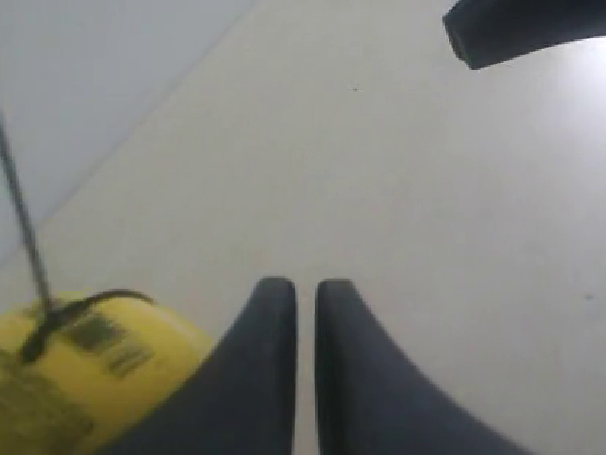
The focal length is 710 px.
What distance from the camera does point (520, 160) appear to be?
0.441 meters

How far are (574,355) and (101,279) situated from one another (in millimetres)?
275

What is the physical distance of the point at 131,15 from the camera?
1.841ft

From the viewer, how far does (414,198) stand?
436mm

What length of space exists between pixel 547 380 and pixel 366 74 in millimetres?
316

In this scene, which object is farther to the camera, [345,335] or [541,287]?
[541,287]

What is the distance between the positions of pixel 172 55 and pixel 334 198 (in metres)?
0.249

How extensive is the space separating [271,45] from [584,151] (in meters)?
0.323

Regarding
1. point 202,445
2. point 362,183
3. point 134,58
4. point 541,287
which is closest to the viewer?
point 202,445

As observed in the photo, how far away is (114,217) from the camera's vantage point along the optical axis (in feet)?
1.632

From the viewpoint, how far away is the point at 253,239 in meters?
0.444

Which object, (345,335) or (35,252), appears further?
(35,252)

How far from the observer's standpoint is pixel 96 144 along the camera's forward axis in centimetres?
54.5

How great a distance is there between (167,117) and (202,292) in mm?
225

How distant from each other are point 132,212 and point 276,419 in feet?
1.430

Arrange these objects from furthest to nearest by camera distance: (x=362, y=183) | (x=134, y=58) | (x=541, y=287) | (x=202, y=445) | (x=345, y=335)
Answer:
(x=134, y=58) > (x=362, y=183) > (x=541, y=287) > (x=345, y=335) > (x=202, y=445)

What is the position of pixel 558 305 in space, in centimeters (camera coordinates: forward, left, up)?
(35.1, -12.4, -3.8)

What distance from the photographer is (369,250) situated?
0.411m

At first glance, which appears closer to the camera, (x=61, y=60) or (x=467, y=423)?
(x=467, y=423)

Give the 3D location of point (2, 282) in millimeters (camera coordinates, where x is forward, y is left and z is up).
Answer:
(469, 193, -35)

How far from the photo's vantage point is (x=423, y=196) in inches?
17.15

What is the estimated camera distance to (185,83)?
633mm

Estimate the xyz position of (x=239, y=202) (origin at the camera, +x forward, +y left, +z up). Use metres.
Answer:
(0.476, 0.043, 0.017)
